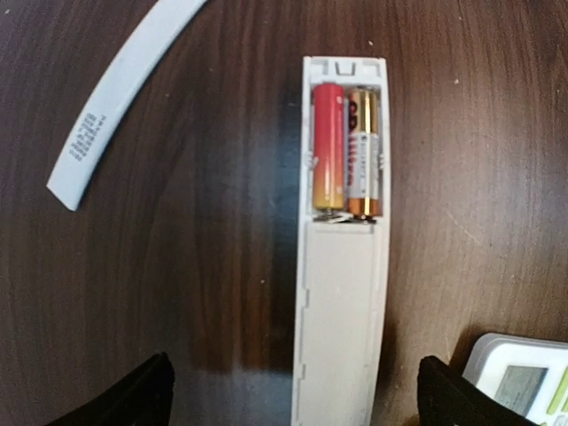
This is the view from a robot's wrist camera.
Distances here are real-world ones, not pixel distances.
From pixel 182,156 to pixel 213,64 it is 46mm.
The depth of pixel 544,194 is 104mm.
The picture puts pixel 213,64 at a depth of 123mm.
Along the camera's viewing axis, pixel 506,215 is 106mm out.
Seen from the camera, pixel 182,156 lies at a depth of 123mm.
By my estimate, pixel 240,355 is 119mm from the camera.
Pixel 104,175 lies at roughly 129mm from the camera.
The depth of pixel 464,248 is 109mm.
